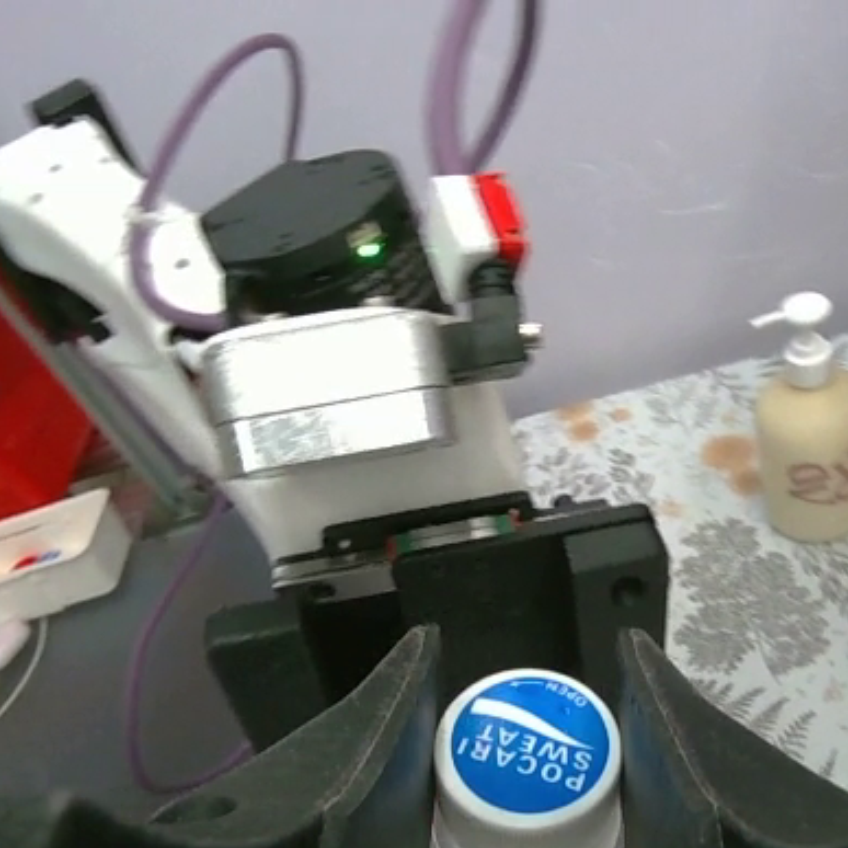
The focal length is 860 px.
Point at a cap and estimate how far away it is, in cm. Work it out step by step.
Location: (529, 739)
Endpoints: (439, 787), (616, 787)
Span in pixels = 616 − 439 = 177 px
True span ≈ 2.6 cm
Depth = focal length × true span ÷ span in pixels = 860 × 2.6 ÷ 177 = 12.6 cm
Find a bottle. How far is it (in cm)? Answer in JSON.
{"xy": [816, 406], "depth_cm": 56.7}
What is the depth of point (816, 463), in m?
0.58
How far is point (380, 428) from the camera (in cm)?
14.9
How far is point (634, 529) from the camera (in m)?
0.19
